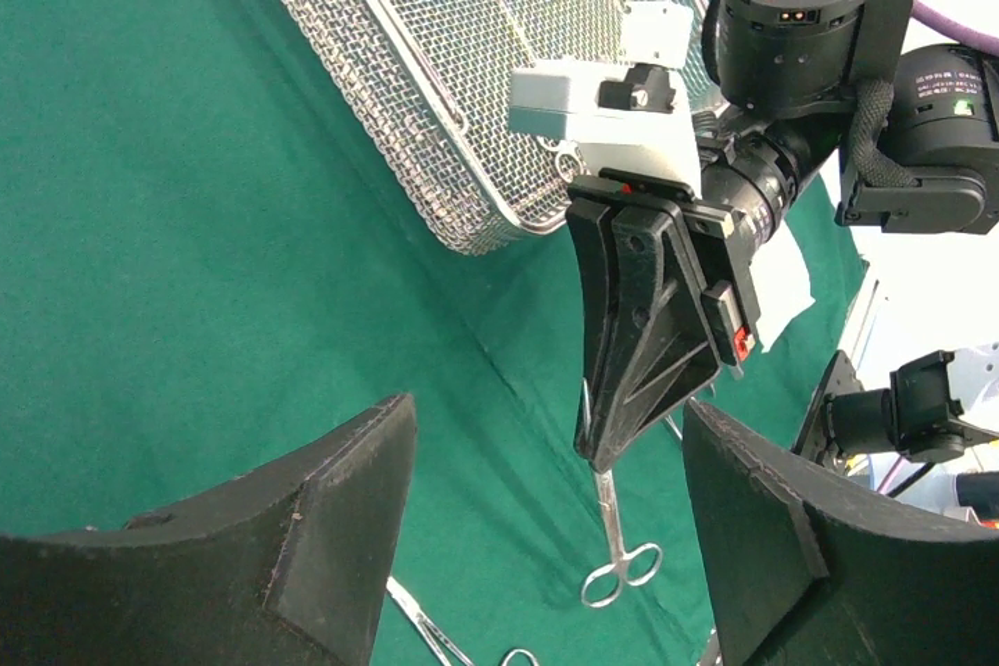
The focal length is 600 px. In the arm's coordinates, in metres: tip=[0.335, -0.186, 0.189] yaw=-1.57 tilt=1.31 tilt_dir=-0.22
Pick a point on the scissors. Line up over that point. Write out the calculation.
Scissors: pixel (436, 637)
Where the gripper would land: (311, 478)
Error right in the picture ≈ 0.072 m
Error up in the picture ≈ -0.071 m
Picture right, in the arm's axes = (cos(yaw), sin(yaw)) = (cos(-1.57), sin(-1.57)) = (0.001, -1.000)
Picture up, in the arm's axes = (-sin(yaw), cos(yaw)) = (1.000, 0.001)
Move = error right × picture right + error up × picture up = 0.072 × (0.001, -1.000) + (-0.071) × (1.000, 0.001) = (-0.071, -0.072) m
New position = tip + move = (0.335, -0.186) + (-0.071, -0.072) = (0.264, -0.258) m
Distance to move = √((-0.071)² + (-0.072)²) = 0.101 m
Lined up already (within 0.02 m)? 0.101 ≥ 0.02, so no
